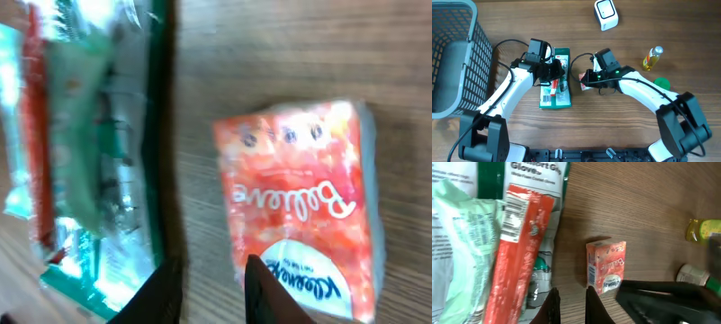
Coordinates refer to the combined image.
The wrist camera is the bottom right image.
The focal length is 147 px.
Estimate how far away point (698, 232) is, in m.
0.330
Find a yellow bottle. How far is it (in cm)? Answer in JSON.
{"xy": [698, 229], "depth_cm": 32.9}
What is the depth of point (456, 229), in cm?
9.1
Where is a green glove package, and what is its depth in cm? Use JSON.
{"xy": [538, 175], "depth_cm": 13.8}
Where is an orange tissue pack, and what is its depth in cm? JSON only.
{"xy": [606, 265], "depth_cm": 19.5}
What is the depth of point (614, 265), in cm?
20.2
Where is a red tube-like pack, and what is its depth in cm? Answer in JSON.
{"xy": [518, 252], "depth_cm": 10.8}
